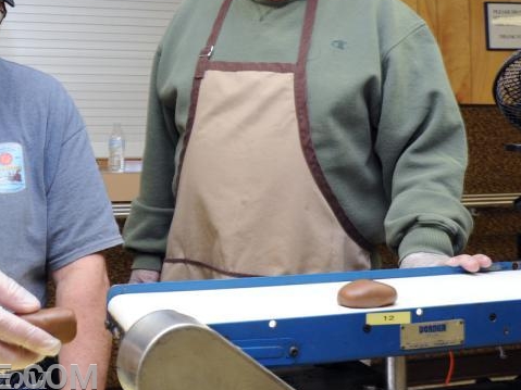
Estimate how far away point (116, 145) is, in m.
3.67
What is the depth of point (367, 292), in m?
1.02
